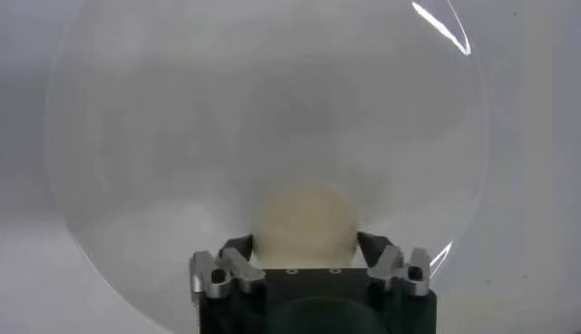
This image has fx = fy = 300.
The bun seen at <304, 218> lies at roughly 9.0 inches from the camera.
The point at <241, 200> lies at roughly 8.7 inches from the camera.
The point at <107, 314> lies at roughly 8.3 inches from the camera.
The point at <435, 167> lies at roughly 9.9 inches from the camera.
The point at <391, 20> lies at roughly 9.0 inches from the camera.
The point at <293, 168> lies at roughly 8.9 inches from the camera.
